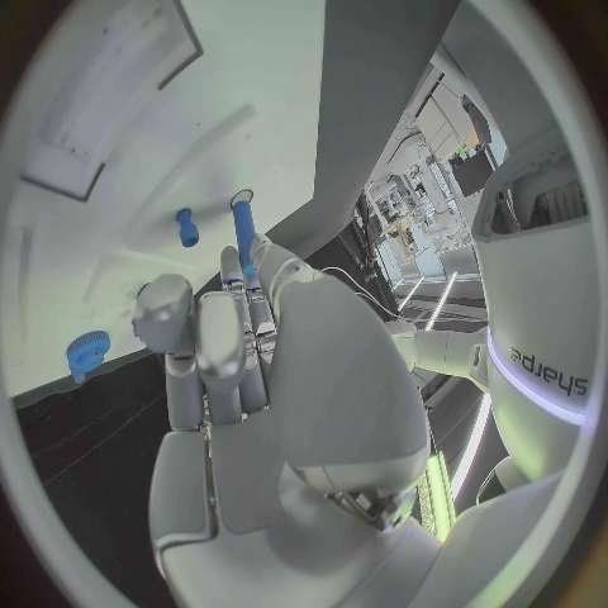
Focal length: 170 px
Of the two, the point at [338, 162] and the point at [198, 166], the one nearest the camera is the point at [198, 166].
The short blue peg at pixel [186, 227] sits 9.9 centimetres from the camera.
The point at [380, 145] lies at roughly 20.2 centimetres from the camera.
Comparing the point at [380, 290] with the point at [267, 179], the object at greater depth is the point at [380, 290].
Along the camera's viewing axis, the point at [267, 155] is 11.6 centimetres out.
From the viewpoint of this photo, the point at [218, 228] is 15.1 centimetres away.
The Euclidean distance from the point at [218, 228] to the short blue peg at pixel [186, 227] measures 5.5 centimetres.
